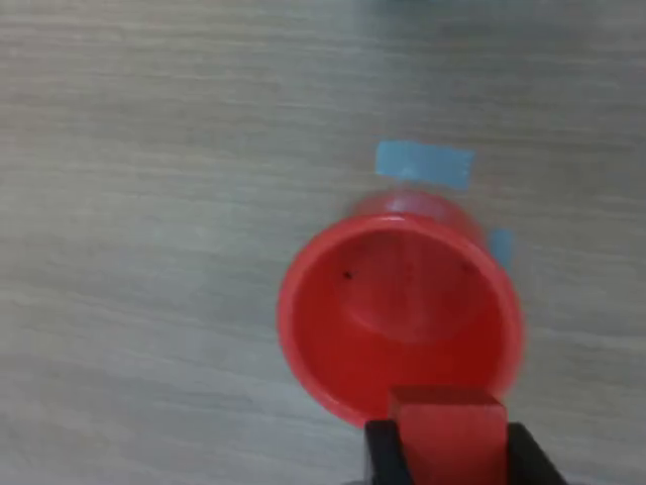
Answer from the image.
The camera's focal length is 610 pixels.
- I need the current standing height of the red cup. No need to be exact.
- 76 millimeters.
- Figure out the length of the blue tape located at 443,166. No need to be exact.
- 44 millimeters.
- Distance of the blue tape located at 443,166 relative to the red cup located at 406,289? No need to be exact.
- 62 millimeters.
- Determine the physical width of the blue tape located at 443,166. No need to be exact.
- 17 millimeters.
